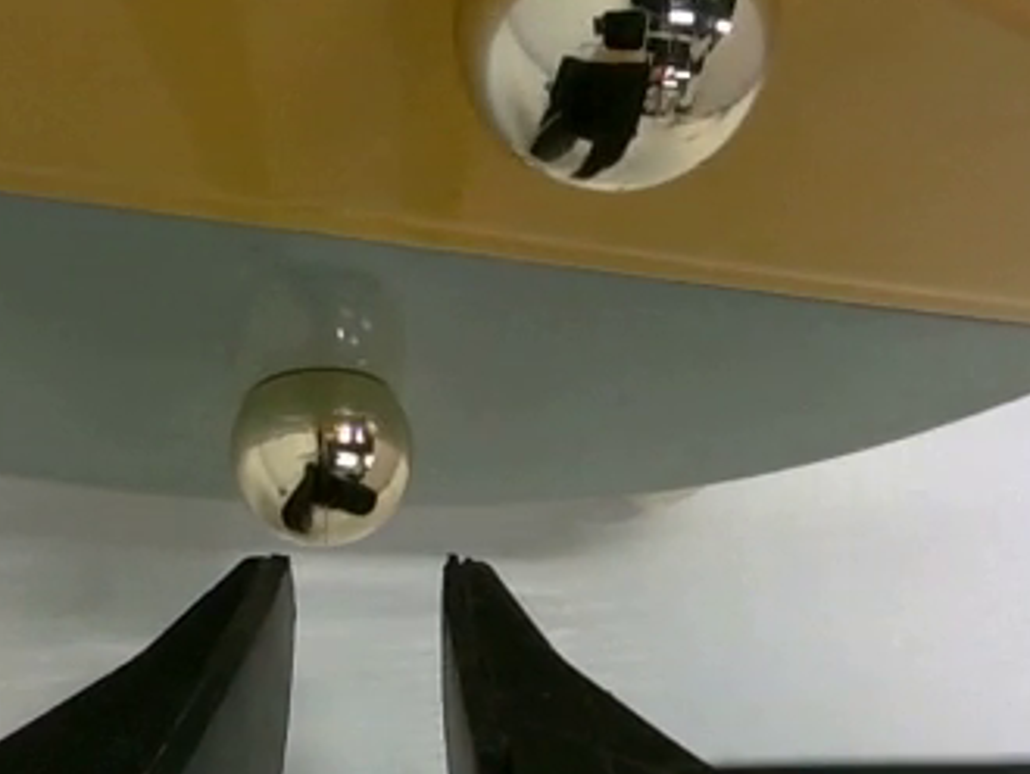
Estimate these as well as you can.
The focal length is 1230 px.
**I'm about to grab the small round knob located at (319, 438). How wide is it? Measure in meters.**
0.021 m, roughly.

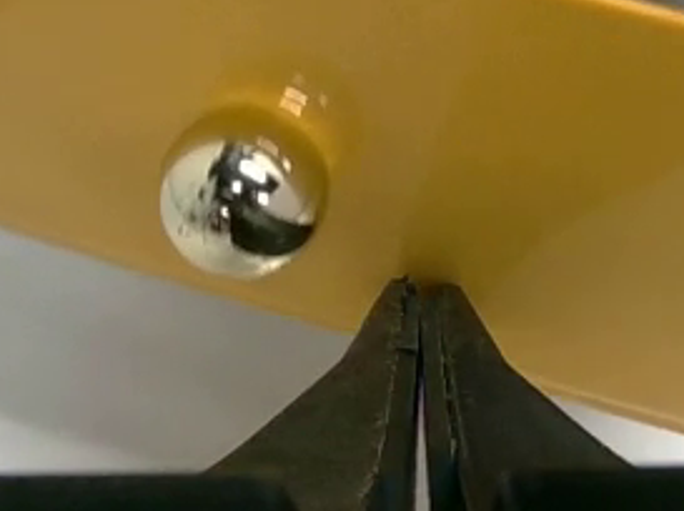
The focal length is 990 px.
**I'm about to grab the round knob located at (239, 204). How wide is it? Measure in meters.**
0.021 m, roughly.

